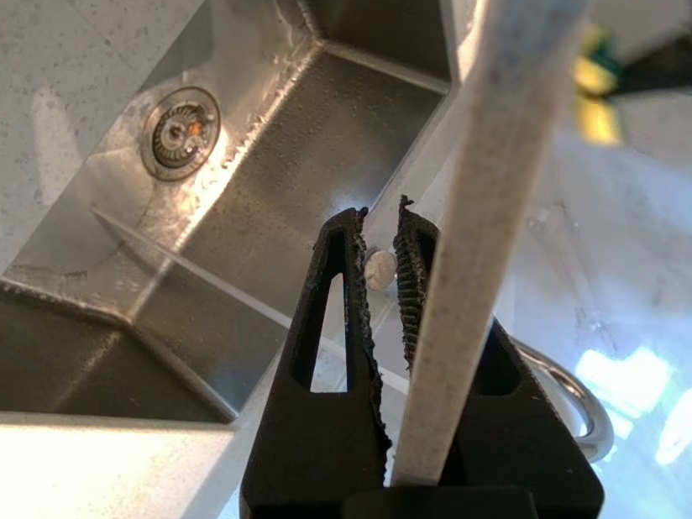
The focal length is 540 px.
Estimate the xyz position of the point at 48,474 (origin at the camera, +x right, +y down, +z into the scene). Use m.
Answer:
(-0.208, 0.150, 0.372)

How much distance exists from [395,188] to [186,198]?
0.270m

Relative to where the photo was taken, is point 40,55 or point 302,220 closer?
point 40,55

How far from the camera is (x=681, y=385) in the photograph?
2.127 feet

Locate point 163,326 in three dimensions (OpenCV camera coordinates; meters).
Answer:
(-0.235, 0.085, 0.688)

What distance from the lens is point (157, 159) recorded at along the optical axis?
2.028ft

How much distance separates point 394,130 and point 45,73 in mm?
523

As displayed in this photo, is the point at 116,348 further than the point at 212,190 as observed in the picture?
No

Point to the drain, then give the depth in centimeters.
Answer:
(181, 131), 63.3 centimeters

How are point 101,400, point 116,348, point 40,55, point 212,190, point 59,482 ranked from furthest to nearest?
point 212,190 > point 116,348 > point 101,400 > point 59,482 > point 40,55

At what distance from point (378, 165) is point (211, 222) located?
0.775 feet

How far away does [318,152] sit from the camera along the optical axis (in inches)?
28.68

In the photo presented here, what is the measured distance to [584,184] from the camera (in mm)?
748

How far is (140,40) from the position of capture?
27.7cm

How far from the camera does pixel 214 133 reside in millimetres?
683

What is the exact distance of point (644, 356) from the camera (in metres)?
0.665

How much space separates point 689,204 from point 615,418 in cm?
29.6

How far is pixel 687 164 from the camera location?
729 millimetres
